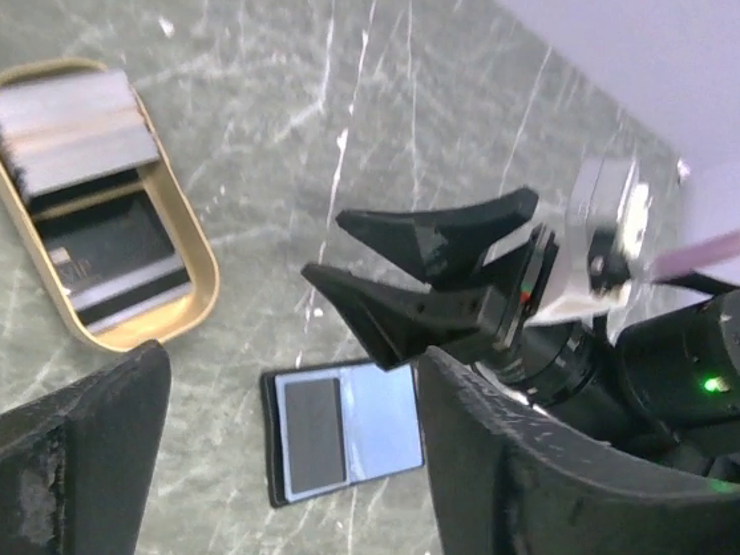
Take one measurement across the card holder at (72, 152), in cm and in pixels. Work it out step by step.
Real span ≈ 20.0 cm
Edge pixels: (28, 65), (166, 341)
Span in the image = √((166 − 28)² + (341 − 65)²) = 309 px
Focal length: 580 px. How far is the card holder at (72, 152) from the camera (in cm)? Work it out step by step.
Depth = focal length × real span / span in the image = 580 × 20.0 / 309 = 37.5 cm
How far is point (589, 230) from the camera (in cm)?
24.3
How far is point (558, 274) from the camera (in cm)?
27.1
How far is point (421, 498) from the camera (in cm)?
52.2
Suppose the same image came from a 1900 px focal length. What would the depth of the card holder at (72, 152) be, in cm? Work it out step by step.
Depth = focal length × real span / span in the image = 1900 × 20.0 / 309 = 123.0 cm
